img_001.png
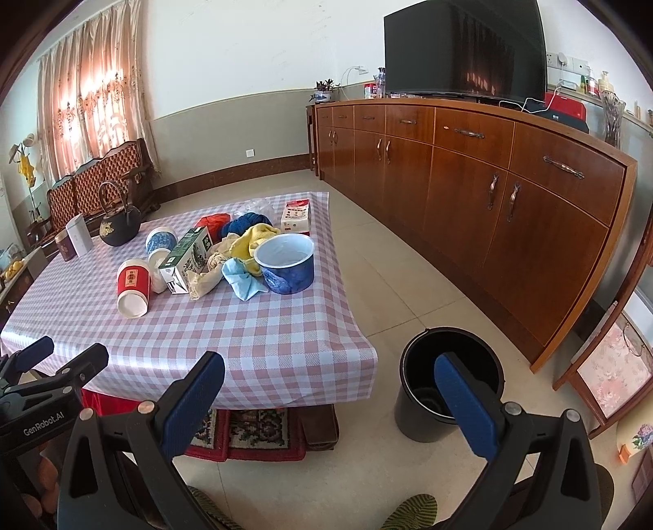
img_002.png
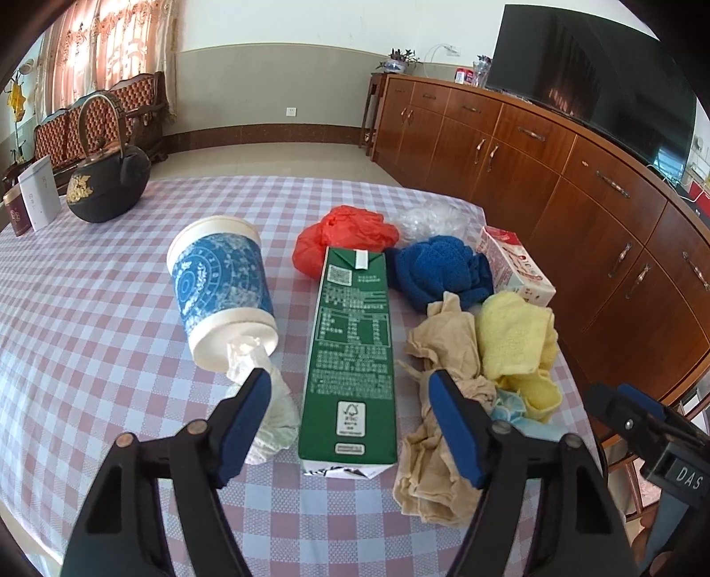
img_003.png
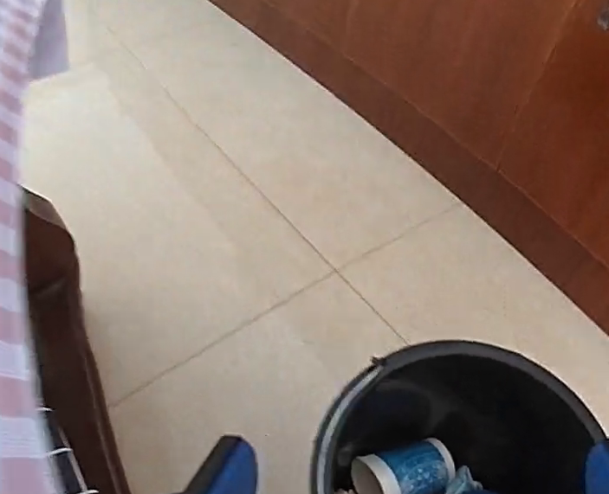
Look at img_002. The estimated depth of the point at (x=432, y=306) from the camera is 179 mm.
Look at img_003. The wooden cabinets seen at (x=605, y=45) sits 544 mm from the camera.
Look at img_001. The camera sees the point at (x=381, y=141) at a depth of 1215 mm.
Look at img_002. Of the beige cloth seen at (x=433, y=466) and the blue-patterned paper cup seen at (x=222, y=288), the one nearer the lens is the beige cloth.
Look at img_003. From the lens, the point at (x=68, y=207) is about 798 mm away.
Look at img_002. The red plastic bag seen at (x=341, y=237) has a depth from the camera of 199 mm.
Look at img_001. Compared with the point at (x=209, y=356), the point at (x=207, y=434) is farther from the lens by 375 mm.
